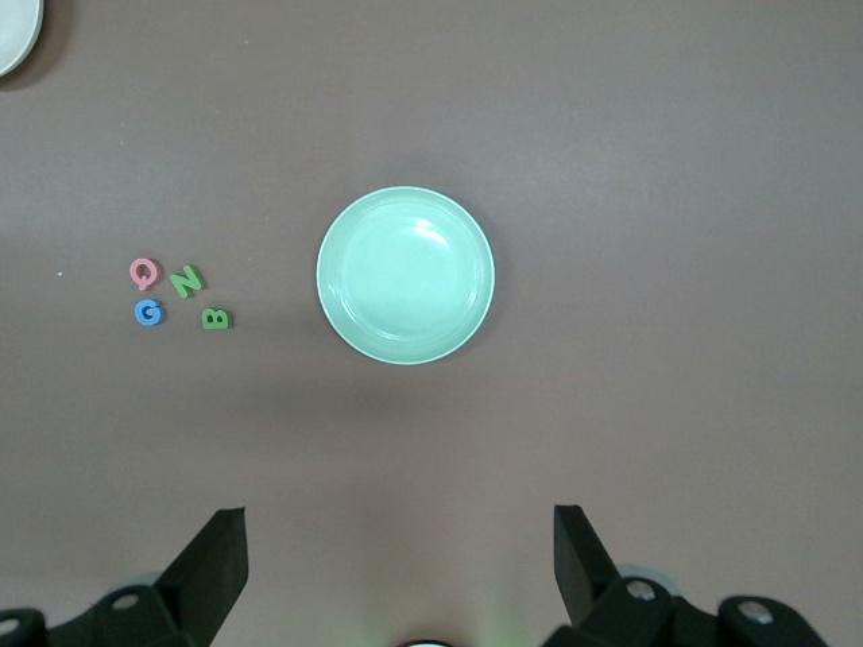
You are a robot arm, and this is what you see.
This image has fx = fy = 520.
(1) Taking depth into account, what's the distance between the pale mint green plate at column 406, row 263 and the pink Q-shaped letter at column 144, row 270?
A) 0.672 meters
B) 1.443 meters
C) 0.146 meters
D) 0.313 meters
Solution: D)
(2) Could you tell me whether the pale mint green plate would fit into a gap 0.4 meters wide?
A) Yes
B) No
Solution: A)
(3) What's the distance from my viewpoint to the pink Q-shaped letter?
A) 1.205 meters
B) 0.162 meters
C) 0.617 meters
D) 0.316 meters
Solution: C)
